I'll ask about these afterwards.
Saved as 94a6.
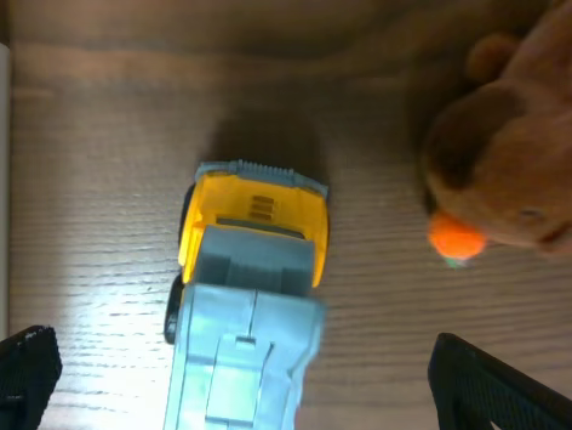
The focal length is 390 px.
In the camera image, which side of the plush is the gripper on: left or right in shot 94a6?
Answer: left
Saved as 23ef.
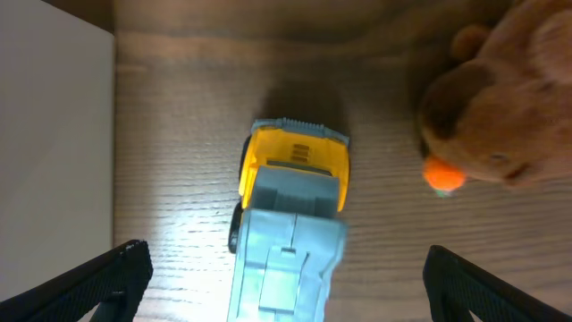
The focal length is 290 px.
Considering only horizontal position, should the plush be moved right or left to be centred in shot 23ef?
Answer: left
